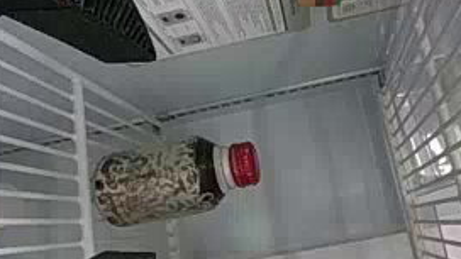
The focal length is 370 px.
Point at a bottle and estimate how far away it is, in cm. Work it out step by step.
Position in the image: (165, 181)
Edge pixels: (95, 194), (259, 163)
Apparent span = √((259 − 95)² + (194 − 163)²) = 167 px
True span ≈ 13.0 cm
Distance from the camera = focal length × true span / apparent span = 370 × 13.0 / 167 = 28.8 cm
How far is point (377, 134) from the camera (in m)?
0.452
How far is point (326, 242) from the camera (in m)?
0.437
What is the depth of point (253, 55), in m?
0.347
